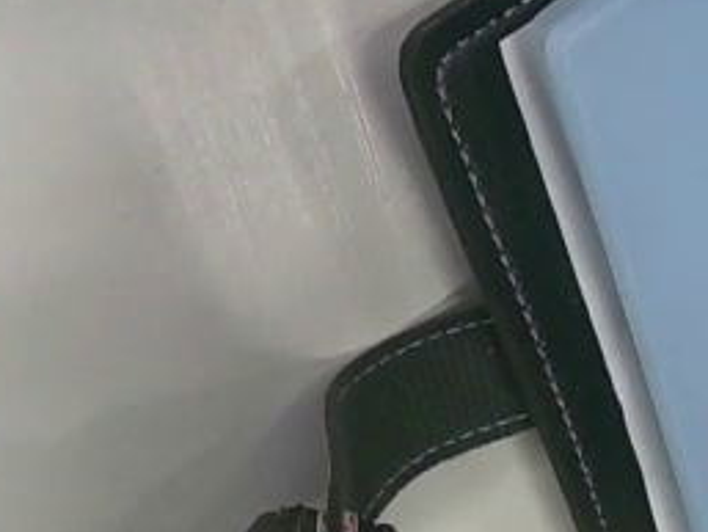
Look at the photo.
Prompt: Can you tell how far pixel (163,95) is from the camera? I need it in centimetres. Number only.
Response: 13.1

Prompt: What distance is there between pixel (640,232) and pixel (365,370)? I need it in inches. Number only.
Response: 1.6

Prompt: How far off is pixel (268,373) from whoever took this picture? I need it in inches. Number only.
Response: 5.8

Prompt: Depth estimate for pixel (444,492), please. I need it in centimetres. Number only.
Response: 16.5

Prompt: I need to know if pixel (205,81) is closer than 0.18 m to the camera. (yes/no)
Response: Yes

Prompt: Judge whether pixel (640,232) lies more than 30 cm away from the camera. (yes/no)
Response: No

